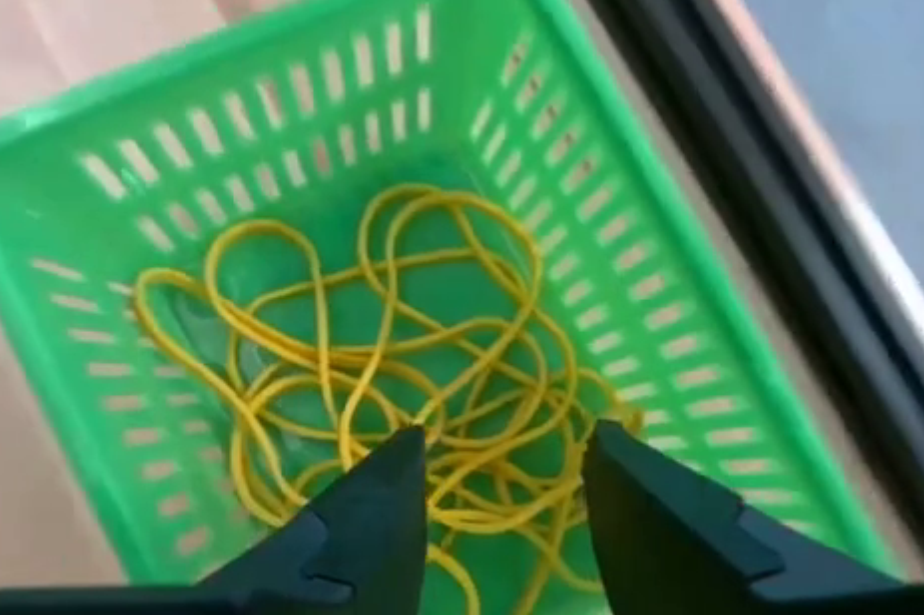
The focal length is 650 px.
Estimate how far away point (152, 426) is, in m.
0.125
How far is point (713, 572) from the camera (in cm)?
6.3
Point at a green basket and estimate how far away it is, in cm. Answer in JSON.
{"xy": [22, 170], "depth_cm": 10.9}
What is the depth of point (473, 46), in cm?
14.2
